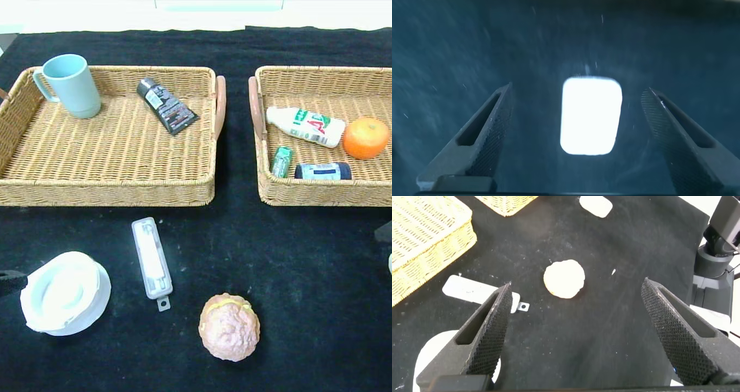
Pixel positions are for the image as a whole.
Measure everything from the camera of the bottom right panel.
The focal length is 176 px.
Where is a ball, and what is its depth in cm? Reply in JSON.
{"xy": [563, 278], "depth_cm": 33.3}
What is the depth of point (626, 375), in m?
0.32
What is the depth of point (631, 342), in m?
0.35
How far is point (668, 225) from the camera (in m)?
0.54
